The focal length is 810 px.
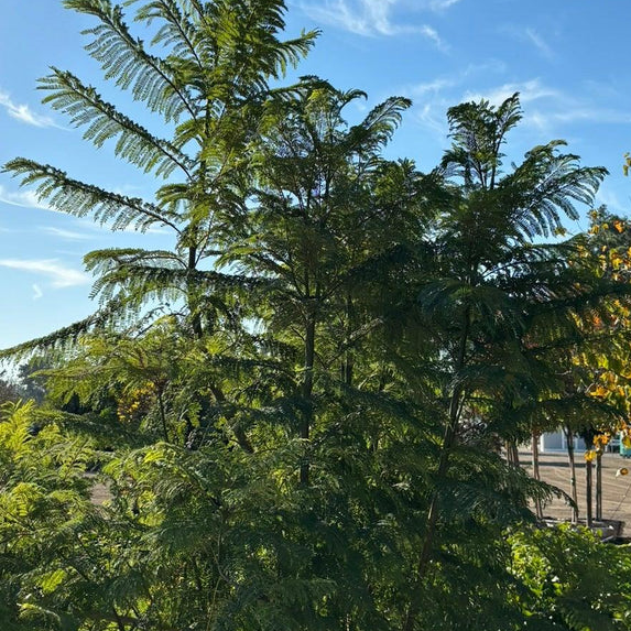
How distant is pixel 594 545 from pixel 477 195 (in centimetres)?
197

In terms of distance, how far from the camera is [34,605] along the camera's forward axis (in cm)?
300

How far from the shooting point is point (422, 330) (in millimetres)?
3544

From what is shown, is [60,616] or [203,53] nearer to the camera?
[60,616]

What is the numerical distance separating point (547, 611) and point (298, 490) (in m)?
2.05

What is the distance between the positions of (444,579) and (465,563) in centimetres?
11

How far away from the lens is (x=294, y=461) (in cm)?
316

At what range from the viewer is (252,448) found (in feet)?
12.8

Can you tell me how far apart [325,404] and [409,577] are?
0.77 metres

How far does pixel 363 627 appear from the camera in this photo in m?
3.33

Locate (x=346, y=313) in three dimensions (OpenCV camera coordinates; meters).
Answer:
(0.14, -0.02, 3.73)

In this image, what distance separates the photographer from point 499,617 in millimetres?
3377

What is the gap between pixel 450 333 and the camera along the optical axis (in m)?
3.62

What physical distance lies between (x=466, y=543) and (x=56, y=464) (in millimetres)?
2156

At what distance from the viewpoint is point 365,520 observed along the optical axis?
338cm

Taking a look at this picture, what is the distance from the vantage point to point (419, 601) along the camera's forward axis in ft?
11.2

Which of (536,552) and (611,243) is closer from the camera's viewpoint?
(536,552)

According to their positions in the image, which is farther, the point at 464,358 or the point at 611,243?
the point at 611,243

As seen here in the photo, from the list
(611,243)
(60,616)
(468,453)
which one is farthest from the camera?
(611,243)

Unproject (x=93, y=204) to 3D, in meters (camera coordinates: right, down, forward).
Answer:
(-1.20, -0.60, 4.31)

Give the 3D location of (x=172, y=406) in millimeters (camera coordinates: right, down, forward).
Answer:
(-640, 401, 3667)

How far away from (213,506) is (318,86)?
2145mm

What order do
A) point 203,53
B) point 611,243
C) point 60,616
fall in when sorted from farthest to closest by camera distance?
point 611,243, point 203,53, point 60,616
